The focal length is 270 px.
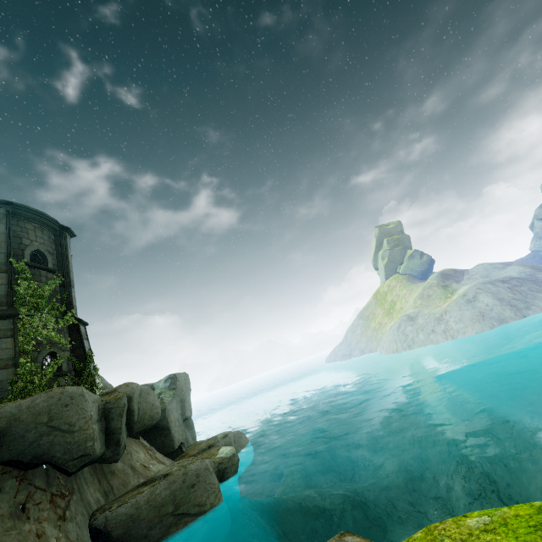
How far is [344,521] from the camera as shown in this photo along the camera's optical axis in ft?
55.0

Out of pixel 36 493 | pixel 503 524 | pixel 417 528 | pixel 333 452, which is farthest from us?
pixel 333 452

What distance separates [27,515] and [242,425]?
4959cm

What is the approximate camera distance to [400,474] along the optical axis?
20.3 meters

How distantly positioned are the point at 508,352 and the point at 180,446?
25.7 m

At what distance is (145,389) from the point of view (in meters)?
13.8

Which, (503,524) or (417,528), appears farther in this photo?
(417,528)

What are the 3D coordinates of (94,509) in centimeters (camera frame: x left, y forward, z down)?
(570, 875, 770)

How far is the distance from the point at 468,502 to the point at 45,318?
25.6 metres

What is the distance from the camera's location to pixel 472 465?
56.6ft

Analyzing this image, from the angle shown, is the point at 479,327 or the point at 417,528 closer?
the point at 417,528

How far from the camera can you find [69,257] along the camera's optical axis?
1523cm

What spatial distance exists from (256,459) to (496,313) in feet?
115

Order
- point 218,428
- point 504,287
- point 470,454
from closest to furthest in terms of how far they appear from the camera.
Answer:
point 470,454 → point 504,287 → point 218,428

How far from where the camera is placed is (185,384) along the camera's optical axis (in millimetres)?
18547

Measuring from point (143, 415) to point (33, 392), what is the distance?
4544mm

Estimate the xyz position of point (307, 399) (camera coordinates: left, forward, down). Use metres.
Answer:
(-6.95, 51.16, 24.22)

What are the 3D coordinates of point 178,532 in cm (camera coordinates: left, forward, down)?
(286, 834, 804)

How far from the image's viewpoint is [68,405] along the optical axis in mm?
9031

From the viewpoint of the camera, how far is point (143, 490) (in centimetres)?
850

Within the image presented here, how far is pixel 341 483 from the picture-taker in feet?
73.6

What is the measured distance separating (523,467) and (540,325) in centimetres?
1378

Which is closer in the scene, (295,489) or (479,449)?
(479,449)
